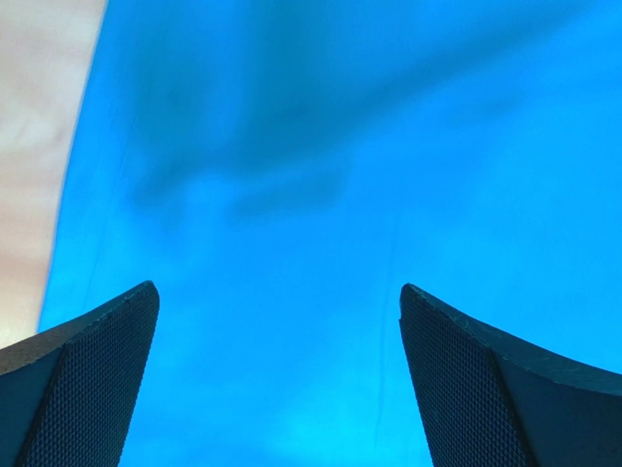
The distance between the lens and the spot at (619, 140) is 20 cm.
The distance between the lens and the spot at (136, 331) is 12 cm.
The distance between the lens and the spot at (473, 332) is 10 cm.
